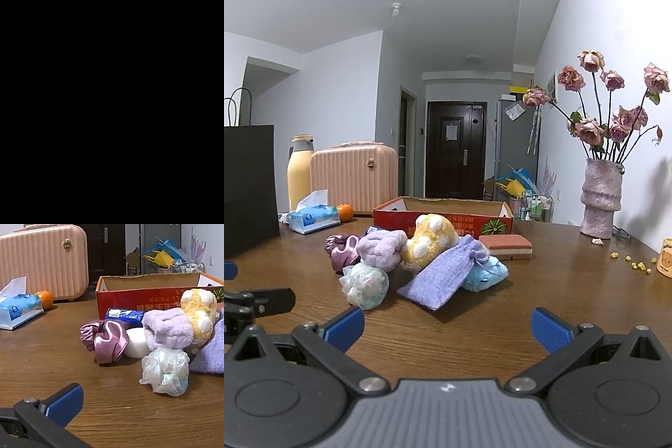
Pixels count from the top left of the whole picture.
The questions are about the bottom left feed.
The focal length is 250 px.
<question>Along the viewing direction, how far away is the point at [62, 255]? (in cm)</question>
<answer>71 cm</answer>
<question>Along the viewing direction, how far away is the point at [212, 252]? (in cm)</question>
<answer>193 cm</answer>
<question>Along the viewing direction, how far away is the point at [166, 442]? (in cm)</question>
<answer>23 cm</answer>
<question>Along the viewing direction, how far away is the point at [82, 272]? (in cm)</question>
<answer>74 cm</answer>
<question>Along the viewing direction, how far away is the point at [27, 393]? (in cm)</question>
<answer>33 cm</answer>
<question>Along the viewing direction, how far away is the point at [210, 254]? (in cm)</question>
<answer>200 cm</answer>
